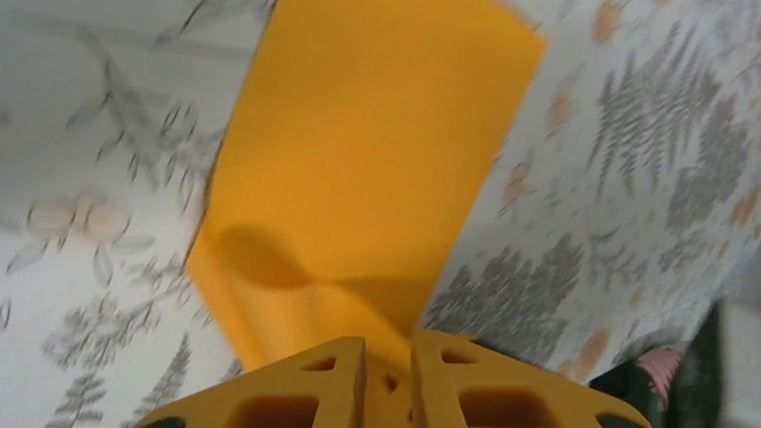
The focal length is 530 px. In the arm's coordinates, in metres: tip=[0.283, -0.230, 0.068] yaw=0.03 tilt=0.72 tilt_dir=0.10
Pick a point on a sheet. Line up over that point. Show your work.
Sheet: pixel (371, 148)
Going straight down, the gripper lands at: (239, 238)
Offset right in the image: about 0.043 m
Offset up in the image: about 0.013 m
Image right, in the arm's axes = (cos(yaw), sin(yaw)) = (cos(0.03), sin(0.03)) = (1.000, 0.030)
Image up, in the arm's axes = (-sin(yaw), cos(yaw)) = (-0.030, 1.000)
Move = offset right * image right + offset up * image up = 0.043 * (1.000, 0.030) + 0.013 * (-0.030, 1.000) = (0.043, 0.014) m
New position = tip + move = (0.283, -0.230) + (0.043, 0.014) = (0.326, -0.216) m
Distance to move = sqrt(0.043^2 + 0.014^2) = 0.045 m
Lined up before moving (within 0.02 m)? 0.045 >= 0.02, so no
